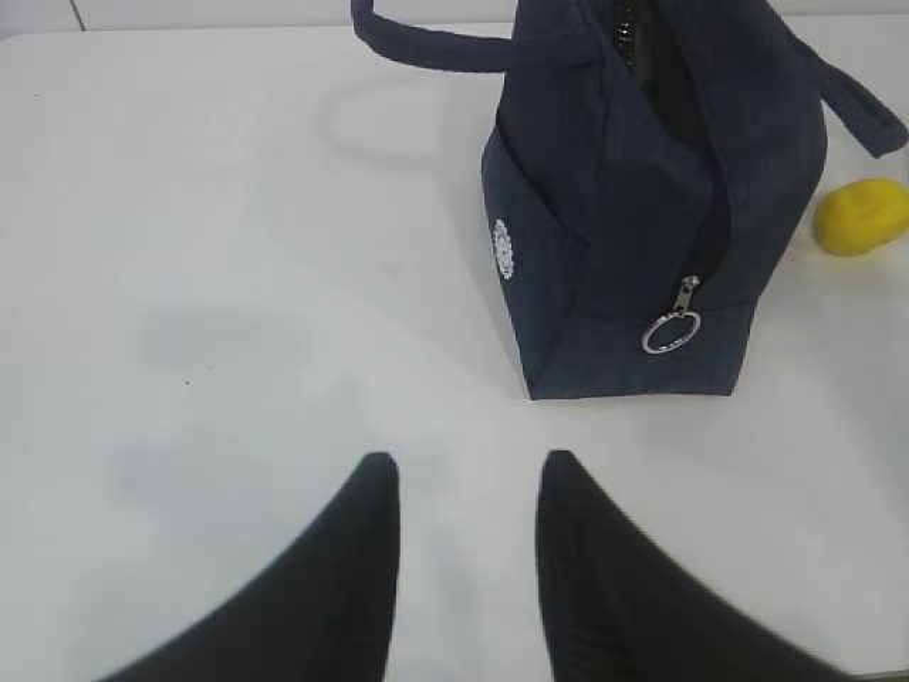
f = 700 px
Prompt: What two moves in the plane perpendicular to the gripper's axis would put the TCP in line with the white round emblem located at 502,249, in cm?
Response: 2.4 cm right, 3.7 cm down

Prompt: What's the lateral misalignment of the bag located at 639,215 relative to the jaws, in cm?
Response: 7.9 cm right

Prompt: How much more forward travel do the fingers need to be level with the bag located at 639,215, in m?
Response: 0.208 m

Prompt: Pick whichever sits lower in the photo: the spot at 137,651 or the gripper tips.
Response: the spot at 137,651

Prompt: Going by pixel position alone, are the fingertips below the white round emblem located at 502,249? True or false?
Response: true

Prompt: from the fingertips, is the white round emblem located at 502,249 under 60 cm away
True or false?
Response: true

